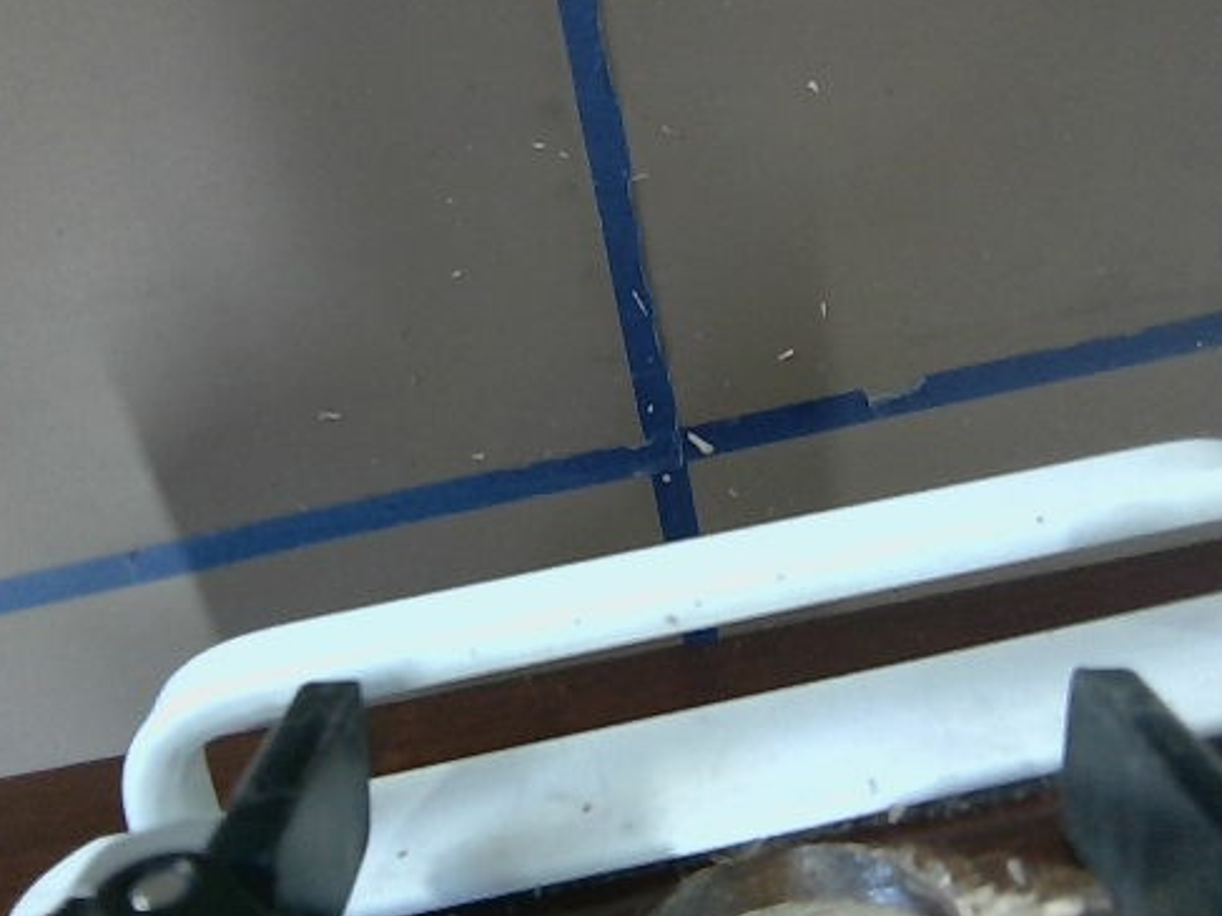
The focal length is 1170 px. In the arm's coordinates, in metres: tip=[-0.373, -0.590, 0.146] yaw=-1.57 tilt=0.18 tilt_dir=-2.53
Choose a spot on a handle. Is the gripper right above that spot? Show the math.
Handle: pixel (420, 643)
Where the gripper would land: (630, 359)
Error right in the image ~ -0.040 m
Error up in the image ~ 0.005 m (measured in the arm's xy plane; from this camera angle, the point appears below the landing spot)
Image right, in the arm's axes = (cos(yaw), sin(yaw)) = (cos(-1.57), sin(-1.57)) = (0.001, -1.000)
Image up, in the arm's axes = (-sin(yaw), cos(yaw)) = (1.000, 0.001)
Move = error right * image right + error up * image up = -0.040 * (0.001, -1.000) + 0.005 * (1.000, 0.001) = (0.005, 0.040) m
Goal = tip + move = (-0.373, -0.590) + (0.005, 0.040) = (-0.368, -0.550) m
Length of the move = sqrt(0.005**2 + 0.040**2) = 0.040 m
Lined up (within 0.02 m)? 0.040 >= 0.02, so no
